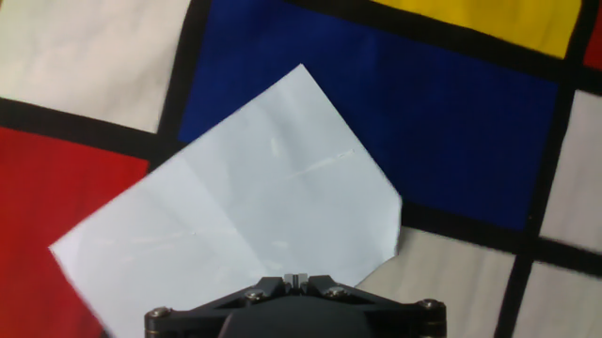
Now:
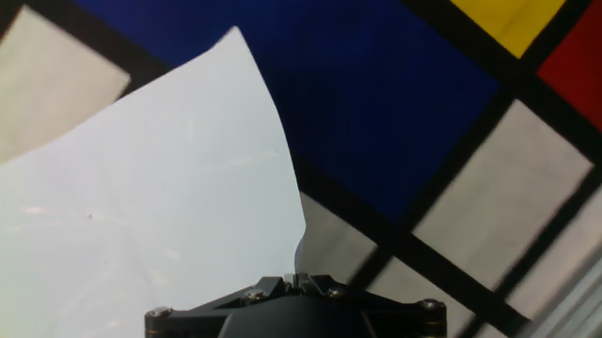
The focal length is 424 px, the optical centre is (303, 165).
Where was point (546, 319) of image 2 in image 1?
out of view
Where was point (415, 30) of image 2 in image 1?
[471, 68]
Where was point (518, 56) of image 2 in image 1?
[562, 57]
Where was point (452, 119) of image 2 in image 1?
[532, 127]
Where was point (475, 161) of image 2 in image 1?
[566, 154]
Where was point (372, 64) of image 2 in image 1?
[447, 108]
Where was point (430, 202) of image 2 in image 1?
[543, 204]
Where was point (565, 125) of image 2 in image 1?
out of view
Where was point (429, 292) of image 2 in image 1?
[575, 285]
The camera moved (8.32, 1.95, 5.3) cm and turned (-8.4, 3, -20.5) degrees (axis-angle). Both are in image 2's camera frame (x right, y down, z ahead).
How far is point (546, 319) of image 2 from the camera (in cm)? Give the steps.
Match in image 1: out of view, so can't triangulate
Estimated depth: about 42.9 cm
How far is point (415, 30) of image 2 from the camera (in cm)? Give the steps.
Match in image 1: (471, 68)
Lens distortion: small
Without the rotation = (471, 68) rotated by (8.4, -3, 20.5) degrees = (486, 67)
Parallax in x = 486 - 415 = 71 px
Pixels from centre = 486 - 303 = 183 px
Depth = (focal length * move right - pixels from centre * move ahead) / parallax = (424 * 8.32 - 183 * 5.3) / 71 = (3527.68 - 969.9) / 71 = 2557.78 / 71 = 36.0 cm
